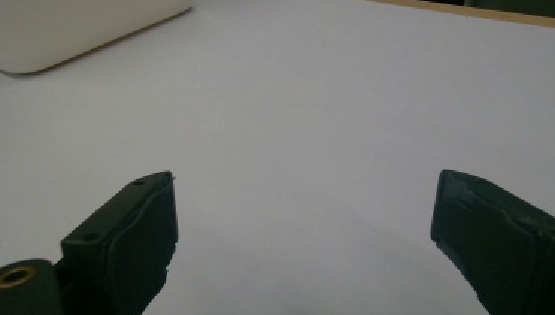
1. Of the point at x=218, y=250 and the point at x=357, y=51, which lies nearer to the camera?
point at x=218, y=250
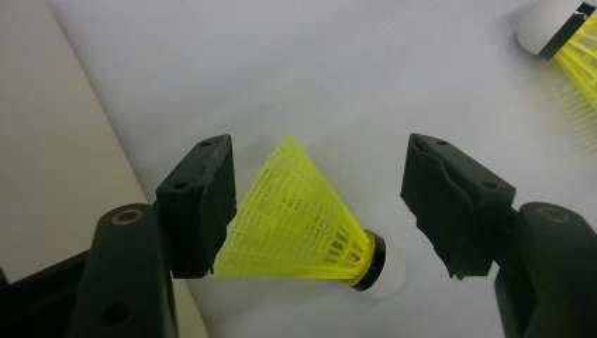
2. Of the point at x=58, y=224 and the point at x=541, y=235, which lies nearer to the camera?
point at x=541, y=235
